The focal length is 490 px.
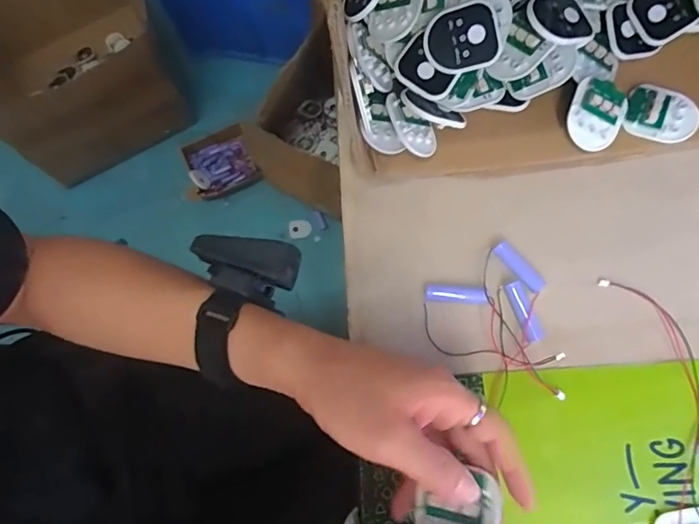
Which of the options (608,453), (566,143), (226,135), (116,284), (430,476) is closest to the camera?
(430,476)

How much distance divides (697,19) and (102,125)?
112.0 centimetres

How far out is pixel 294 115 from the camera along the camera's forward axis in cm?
119.2

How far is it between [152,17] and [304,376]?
4.091 ft

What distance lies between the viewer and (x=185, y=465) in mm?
455

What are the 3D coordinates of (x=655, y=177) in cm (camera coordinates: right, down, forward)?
(25.6, -7.1, 40.6)

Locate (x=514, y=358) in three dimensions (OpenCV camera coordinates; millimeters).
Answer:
(130, 76, 384)

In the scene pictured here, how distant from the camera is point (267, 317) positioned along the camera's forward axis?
0.31 metres

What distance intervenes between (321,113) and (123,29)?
2.113 ft

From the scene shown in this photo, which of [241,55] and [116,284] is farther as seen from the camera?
[241,55]

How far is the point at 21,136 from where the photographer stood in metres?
1.09

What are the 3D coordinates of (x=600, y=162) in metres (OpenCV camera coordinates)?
(0.214, -0.085, 0.414)

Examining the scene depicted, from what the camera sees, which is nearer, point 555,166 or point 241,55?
point 555,166

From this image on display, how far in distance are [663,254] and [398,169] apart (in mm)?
227

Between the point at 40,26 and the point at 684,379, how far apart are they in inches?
60.74

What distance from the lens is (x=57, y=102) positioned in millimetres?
1053

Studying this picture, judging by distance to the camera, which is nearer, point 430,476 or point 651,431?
point 430,476

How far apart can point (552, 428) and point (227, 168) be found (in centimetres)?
105.7

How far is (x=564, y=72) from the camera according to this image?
15.72 inches

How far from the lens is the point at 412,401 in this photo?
0.879 feet

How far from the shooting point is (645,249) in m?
0.40

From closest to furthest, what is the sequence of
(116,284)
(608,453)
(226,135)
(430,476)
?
(430,476)
(116,284)
(608,453)
(226,135)

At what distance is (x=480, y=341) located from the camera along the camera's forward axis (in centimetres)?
39.1
